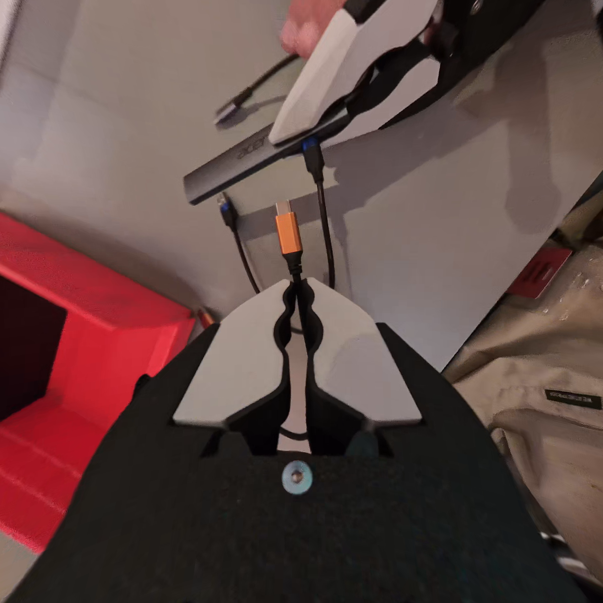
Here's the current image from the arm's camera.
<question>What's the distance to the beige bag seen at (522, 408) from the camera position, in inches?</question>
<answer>10.0 inches from the camera.</answer>
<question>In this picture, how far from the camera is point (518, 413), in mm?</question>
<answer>Around 257 millimeters.</answer>
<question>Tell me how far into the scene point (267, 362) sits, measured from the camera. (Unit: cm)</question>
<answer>About 7.8 centimeters.</answer>
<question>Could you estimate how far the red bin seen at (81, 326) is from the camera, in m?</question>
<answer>It's 0.285 meters away.</answer>
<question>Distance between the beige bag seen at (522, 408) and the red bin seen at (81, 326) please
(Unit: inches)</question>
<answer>Approximately 18.7 inches.</answer>
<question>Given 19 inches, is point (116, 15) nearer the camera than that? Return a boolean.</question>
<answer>True</answer>
